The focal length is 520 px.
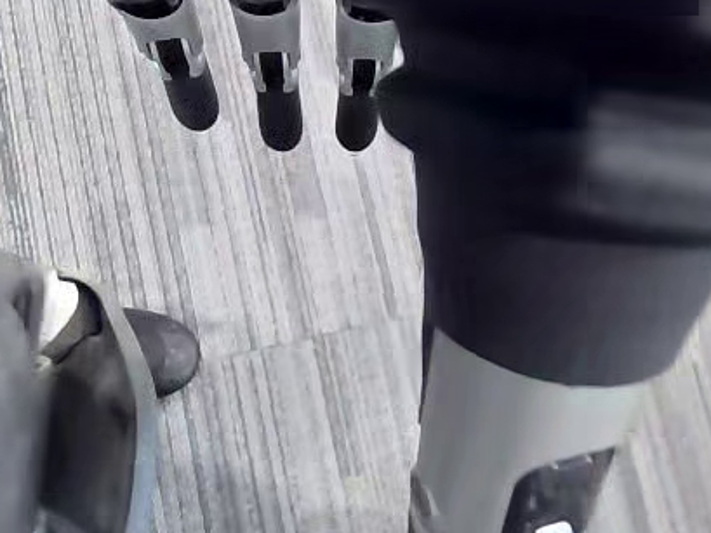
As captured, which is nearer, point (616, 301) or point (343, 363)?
point (616, 301)

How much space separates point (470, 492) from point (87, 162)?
0.413 metres

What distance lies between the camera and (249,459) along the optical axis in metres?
0.438

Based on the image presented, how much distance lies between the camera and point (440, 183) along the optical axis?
0.204 feet

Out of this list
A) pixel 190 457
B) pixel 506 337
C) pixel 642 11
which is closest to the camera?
pixel 642 11

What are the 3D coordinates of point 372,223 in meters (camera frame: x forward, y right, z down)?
(0.520, 0.017, -0.044)

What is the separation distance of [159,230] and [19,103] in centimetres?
13.5

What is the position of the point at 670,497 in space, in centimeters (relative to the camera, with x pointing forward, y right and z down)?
(66.9, 39.6, 29.0)

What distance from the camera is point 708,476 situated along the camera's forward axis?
0.712 meters

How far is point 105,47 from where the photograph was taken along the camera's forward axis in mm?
428

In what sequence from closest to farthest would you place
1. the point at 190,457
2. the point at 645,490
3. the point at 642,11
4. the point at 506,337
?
the point at 642,11, the point at 506,337, the point at 190,457, the point at 645,490

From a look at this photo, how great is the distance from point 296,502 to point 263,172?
0.281m

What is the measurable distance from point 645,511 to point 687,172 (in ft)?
2.414

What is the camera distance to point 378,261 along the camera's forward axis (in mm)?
516

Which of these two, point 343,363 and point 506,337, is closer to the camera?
point 506,337

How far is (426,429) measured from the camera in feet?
0.290

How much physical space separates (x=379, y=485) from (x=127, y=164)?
348mm

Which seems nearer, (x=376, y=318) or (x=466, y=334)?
(x=466, y=334)

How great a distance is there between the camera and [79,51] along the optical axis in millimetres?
420

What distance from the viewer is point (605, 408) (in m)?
0.069

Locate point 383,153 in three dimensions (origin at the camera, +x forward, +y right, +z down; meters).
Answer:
(0.537, 0.028, -0.118)

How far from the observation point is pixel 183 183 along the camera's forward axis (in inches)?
17.41

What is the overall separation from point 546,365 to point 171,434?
401 mm
